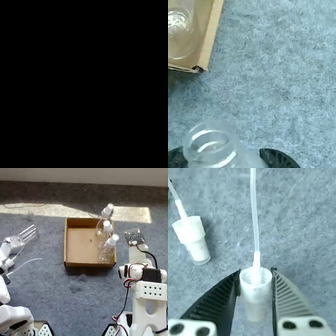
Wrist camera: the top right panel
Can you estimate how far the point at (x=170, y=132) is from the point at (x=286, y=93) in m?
0.092 m
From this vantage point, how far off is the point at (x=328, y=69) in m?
0.210 m
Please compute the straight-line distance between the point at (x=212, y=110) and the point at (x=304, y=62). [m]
0.080 m
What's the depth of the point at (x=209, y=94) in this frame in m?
0.195 m
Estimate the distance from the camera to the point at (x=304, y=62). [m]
0.207 m
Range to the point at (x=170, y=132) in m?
0.190 m
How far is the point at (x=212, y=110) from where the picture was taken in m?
0.195 m
